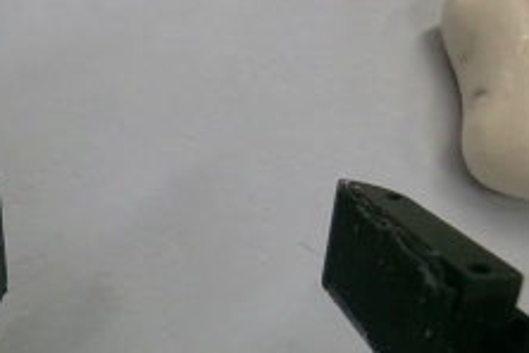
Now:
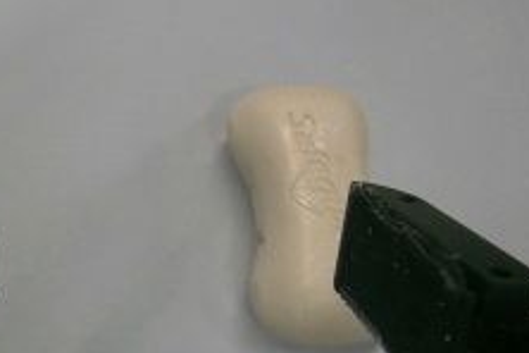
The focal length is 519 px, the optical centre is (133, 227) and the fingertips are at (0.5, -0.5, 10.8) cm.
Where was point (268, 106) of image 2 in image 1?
out of view
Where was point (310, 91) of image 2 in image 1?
out of view
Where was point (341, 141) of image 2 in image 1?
out of view
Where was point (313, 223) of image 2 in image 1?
out of view
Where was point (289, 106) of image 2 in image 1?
out of view
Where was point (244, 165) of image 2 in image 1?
[459, 38]
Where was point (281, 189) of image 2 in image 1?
[513, 46]
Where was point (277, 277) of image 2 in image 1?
[507, 115]
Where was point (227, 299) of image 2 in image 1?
[425, 151]
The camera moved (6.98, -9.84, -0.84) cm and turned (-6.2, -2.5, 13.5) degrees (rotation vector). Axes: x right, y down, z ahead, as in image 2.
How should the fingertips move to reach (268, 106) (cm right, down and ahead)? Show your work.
Same point in image 1: out of view, so can't triangulate
Depth ≈ 18.1 cm
Right of the camera = (x - centre x) × depth / focal length = (268 - 133) × 18.1 / 519 = 4.7 cm
Down from the camera = (y - centre y) × depth / focal length = (106 - 227) × 18.1 / 519 = -4.2 cm
From the fingertips = (right, down, depth) - fingertips = (4.7, -4.2, 18.1) - (0.5, -0.5, 10.8) = (4.2, -3.7, 7.3) cm
Between the fingers? no
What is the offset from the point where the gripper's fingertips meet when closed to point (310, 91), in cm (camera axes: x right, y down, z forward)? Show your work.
Same point in image 1: out of view, so can't triangulate
Depth ≈ 18.3 cm
Right of the camera = (x - centre x) × depth / focal length = (310 - 133) × 18.3 / 519 = 6.2 cm
Down from the camera = (y - centre y) × depth / focal length = (91 - 227) × 18.3 / 519 = -4.8 cm
From the fingertips = (right, down, depth) - fingertips = (6.2, -4.8, 18.3) - (0.5, -0.5, 10.8) = (5.7, -4.3, 7.5) cm
Between the fingers? no
